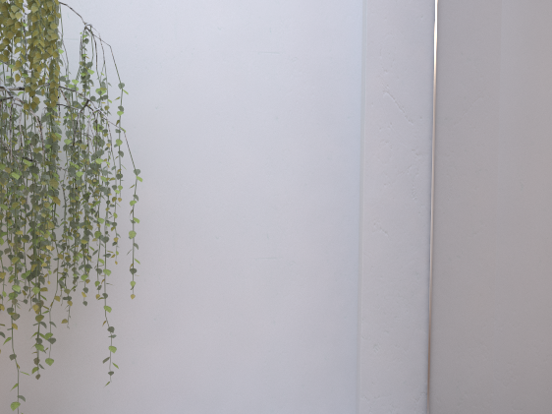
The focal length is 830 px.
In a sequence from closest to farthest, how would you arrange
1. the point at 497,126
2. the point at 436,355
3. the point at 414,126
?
the point at 497,126 < the point at 436,355 < the point at 414,126

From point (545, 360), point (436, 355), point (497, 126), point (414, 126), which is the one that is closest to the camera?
point (545, 360)

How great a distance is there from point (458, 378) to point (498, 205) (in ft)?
2.54

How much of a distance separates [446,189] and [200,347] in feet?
4.12

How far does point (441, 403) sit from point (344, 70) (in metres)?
1.53

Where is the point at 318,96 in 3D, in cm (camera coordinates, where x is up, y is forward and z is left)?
(48, 374, -18)

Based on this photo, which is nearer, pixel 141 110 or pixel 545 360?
pixel 545 360

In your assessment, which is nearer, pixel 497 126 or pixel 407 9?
pixel 497 126

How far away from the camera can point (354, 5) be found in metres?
3.77

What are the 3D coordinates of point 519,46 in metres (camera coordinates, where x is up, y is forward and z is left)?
(0.45, 2.27, -0.65)

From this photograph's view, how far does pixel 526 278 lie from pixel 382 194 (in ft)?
4.82

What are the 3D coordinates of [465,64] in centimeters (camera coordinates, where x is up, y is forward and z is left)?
(51, 296, -65)

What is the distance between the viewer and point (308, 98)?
3.74 metres

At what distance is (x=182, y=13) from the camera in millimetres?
3765

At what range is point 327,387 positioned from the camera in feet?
12.0

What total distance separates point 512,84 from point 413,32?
4.31ft

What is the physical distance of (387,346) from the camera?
137 inches

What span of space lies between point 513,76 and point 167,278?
188 cm

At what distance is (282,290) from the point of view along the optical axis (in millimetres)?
3679

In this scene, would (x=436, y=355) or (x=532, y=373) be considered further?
(x=436, y=355)

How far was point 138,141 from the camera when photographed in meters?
3.73

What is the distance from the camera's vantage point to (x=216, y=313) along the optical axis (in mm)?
3673

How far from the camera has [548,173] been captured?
6.40ft
